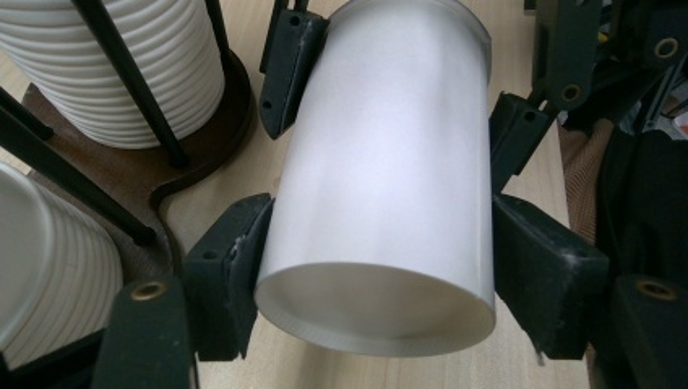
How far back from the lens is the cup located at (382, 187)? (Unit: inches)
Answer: approximately 2.7 in
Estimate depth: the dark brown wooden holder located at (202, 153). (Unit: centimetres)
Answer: approximately 16.4 cm
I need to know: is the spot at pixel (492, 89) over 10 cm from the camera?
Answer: yep
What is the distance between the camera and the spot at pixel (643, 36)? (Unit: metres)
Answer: approximately 0.086 m
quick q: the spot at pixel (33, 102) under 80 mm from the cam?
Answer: nope
